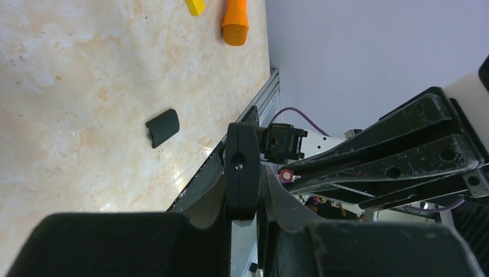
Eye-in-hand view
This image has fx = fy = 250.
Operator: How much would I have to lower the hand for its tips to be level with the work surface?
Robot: About 19.6 centimeters
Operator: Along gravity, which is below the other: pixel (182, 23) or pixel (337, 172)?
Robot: Pixel (182, 23)
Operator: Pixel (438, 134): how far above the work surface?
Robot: About 30.3 centimeters
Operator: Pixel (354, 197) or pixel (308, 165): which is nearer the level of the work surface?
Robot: Pixel (308, 165)
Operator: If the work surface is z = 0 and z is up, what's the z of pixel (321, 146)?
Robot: About 19.7 centimeters
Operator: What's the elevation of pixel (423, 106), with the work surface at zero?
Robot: About 29.1 centimeters
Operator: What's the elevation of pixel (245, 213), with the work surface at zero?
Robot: About 21.7 centimeters
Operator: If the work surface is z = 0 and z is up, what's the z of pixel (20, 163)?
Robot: About 0.0 centimeters
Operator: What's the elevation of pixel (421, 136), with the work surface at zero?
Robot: About 29.4 centimeters
